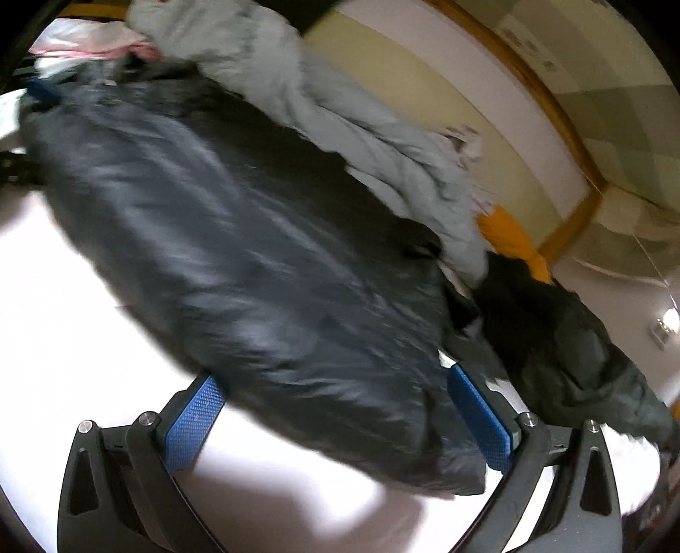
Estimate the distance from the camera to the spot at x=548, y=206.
The spot at x=548, y=206 has a depth from the camera of 0.910 m.
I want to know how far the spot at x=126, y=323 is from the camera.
The spot at x=126, y=323 lies at roughly 0.095 m from the camera.
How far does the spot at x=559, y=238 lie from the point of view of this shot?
The range from the camera to the spot at x=559, y=238 is 0.917 m.
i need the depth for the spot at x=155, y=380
As far as I can tell, the spot at x=155, y=380 is 0.090 m from the camera.
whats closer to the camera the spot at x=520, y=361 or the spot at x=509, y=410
In the comparison between the spot at x=520, y=361 and the spot at x=509, y=410, the closer to the camera is the spot at x=509, y=410.
